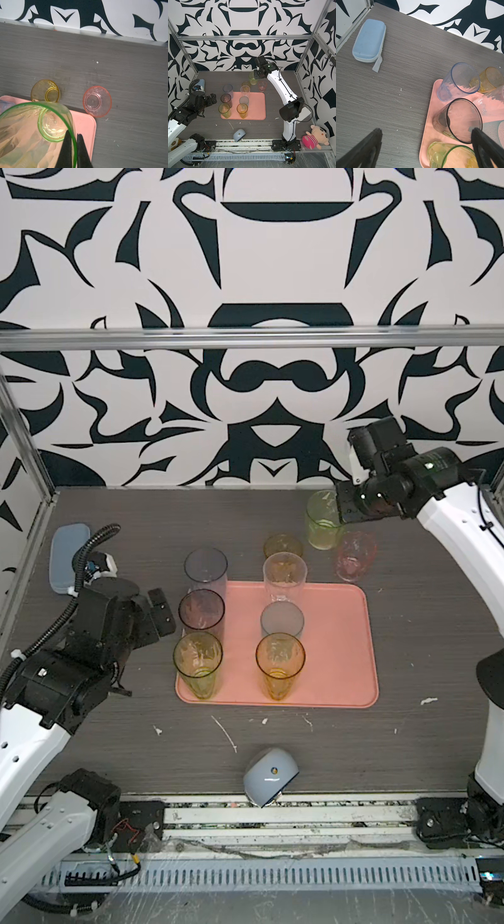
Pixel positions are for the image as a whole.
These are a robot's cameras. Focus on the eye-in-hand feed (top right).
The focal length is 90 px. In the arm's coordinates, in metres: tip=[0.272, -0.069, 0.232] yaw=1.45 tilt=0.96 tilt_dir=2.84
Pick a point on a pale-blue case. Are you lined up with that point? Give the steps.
Pale-blue case: pixel (368, 42)
Spot straight below the gripper: (406, 133)
Offset right in the picture ≈ -0.157 m
Offset up in the picture ≈ 0.264 m
Picture right, in the arm's axes = (cos(yaw), sin(yaw)) = (cos(1.45), sin(1.45)) = (0.121, 0.993)
Picture up, in the arm's axes = (-sin(yaw), cos(yaw)) = (-0.993, 0.121)
Move = offset right × picture right + offset up × picture up = -0.157 × (0.121, 0.993) + 0.264 × (-0.993, 0.121) = (-0.281, -0.124) m
Goal = tip + move = (0.272, -0.069) + (-0.281, -0.124) = (-0.009, -0.193) m
Distance to move = √((-0.281)² + (-0.124)²) = 0.307 m
Lined up (within 0.02 m)? 0.307 ≥ 0.02, so no
